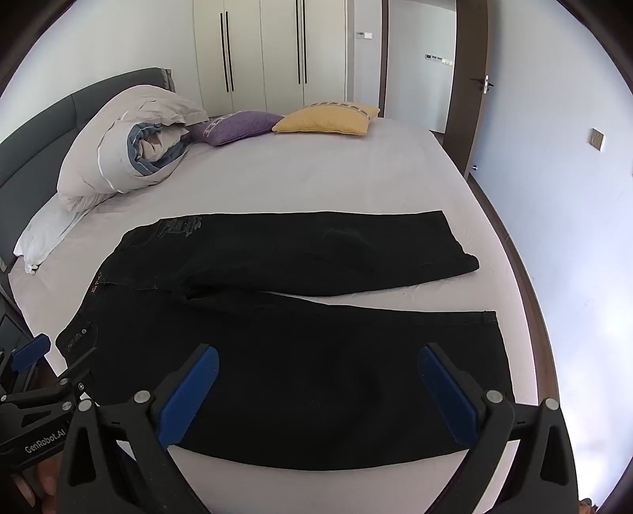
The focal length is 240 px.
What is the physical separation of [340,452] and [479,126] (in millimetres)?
2632

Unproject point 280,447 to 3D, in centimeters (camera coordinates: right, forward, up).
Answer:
(-3.5, 19.8, -18.3)

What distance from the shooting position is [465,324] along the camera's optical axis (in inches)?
11.20

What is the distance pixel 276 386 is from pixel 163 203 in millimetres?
648

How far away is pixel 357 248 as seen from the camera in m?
0.401

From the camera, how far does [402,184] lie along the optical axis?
619 millimetres

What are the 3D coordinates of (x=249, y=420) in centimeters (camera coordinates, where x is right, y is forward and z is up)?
(-7.0, 21.7, -16.2)

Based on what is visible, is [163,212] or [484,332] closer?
[484,332]

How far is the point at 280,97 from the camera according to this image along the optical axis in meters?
2.068

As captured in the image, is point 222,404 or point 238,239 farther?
point 238,239

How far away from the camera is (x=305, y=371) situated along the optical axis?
0.853 feet

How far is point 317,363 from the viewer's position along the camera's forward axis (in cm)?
26.8

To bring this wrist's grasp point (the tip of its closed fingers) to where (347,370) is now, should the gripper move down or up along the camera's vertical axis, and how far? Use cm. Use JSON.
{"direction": "down", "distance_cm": 7.8}

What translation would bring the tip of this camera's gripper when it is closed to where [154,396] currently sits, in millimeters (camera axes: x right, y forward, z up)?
(-61, -63, -11)

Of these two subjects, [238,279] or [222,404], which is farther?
[238,279]

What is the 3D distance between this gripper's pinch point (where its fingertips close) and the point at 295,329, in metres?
0.182

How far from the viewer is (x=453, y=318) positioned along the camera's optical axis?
294 mm

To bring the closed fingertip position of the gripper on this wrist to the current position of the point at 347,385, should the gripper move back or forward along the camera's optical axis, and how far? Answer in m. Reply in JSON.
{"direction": "forward", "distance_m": 0.115}

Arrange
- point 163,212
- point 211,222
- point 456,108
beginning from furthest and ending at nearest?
point 456,108 → point 163,212 → point 211,222

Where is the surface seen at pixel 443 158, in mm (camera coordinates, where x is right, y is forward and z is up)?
(502, 774, 432)

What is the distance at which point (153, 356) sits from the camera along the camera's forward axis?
0.849 feet

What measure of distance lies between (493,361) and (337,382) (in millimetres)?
211

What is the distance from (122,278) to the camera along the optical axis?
344 mm

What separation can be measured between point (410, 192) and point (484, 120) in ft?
7.088

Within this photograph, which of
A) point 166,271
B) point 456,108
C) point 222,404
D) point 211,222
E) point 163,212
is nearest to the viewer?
point 222,404

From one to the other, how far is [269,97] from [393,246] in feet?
8.317

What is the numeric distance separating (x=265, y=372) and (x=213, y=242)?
259 millimetres
